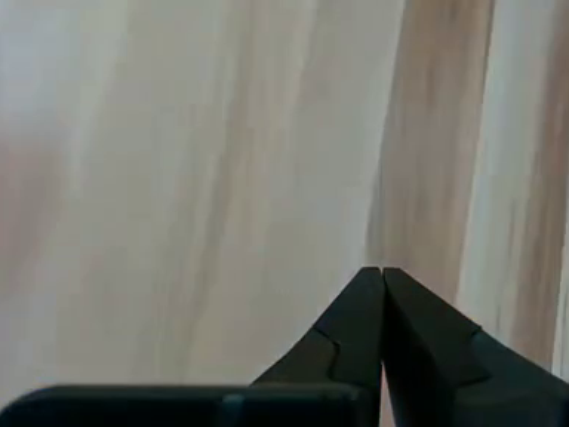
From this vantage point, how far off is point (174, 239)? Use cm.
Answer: 21.8 cm.
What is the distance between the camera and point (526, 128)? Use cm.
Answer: 20.3 cm.
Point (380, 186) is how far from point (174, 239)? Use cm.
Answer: 9.3 cm.
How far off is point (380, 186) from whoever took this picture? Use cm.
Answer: 20.9 cm.
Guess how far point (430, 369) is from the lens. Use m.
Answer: 0.066 m.
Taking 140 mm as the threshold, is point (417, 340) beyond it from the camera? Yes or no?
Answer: No.
